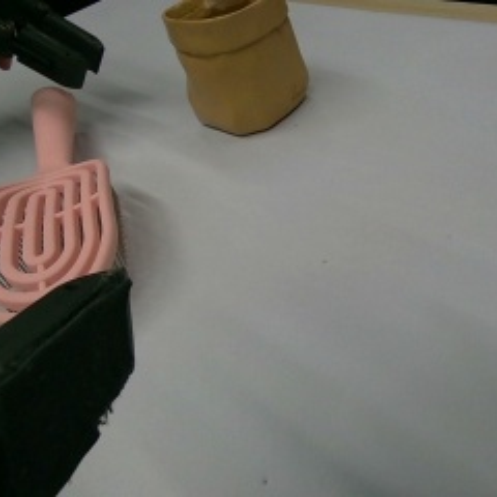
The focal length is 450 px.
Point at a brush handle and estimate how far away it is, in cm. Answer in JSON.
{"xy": [54, 104], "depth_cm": 31.1}
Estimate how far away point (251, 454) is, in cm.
15.9
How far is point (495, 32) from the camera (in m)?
0.356
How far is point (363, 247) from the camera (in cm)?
21.9
